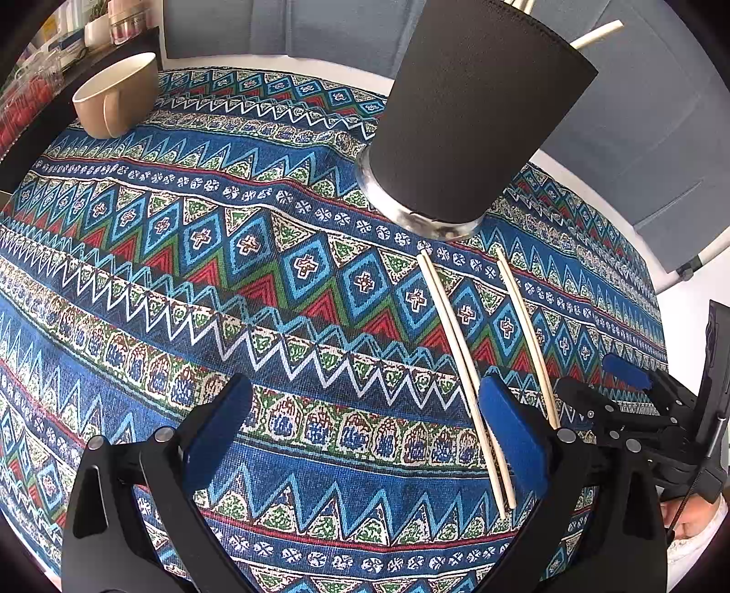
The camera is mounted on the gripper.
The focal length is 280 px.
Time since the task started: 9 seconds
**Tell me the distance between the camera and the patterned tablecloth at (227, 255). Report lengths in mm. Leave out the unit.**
151

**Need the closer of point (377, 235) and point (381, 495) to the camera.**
point (381, 495)

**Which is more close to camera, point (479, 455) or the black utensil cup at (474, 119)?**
black utensil cup at (474, 119)

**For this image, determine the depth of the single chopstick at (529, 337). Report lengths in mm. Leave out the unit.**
185

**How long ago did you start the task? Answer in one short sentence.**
I started the task 9 seconds ago.

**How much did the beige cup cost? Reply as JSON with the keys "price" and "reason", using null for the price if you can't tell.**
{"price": null, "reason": "The price of the cup can't be told from the photo."}

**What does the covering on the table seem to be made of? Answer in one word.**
Fabric

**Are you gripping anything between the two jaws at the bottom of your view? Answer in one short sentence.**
No, my jaws are open and nothing is gripped between them.

